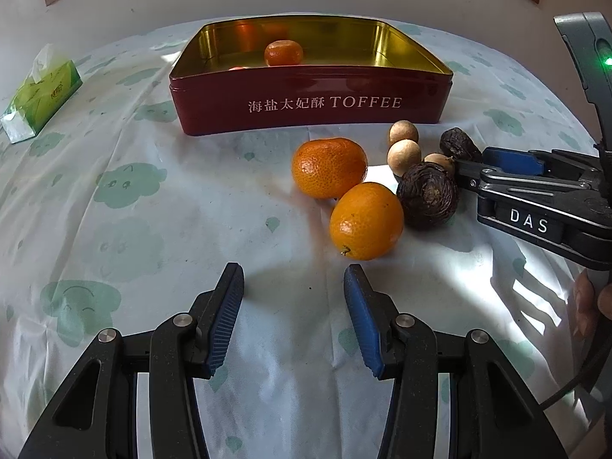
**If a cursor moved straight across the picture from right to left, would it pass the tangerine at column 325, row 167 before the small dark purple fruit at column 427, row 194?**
No

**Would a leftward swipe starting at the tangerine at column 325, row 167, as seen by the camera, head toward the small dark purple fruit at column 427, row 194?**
No

